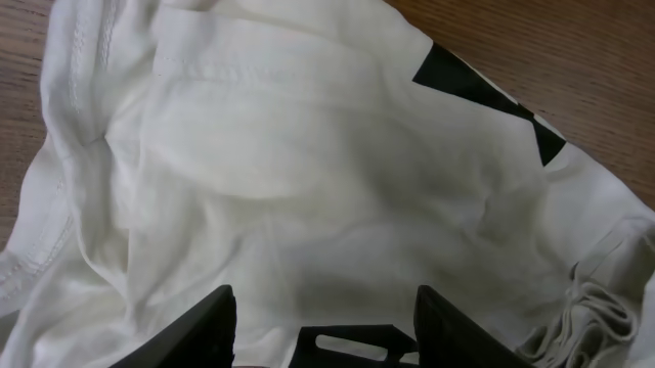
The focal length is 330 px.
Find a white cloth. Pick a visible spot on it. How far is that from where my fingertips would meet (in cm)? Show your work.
Where the fingertips would meet: pixel (324, 302), depth ≈ 9.5 cm
White cloth: pixel (308, 174), depth ≈ 14.9 cm
Ahead = object depth - fingertip depth = 14.9 - 9.5 = 5.4 cm
Right of the fingertips ≈ -0.8 cm
Down from the fingertips ≈ -3.8 cm
Distance = √(ahead² + right² + down²) = √(5.4² + (-0.8)² + (-3.8)²) = 6.7 cm
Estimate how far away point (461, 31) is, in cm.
15.1
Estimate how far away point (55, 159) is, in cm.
12.9
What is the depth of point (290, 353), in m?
0.165
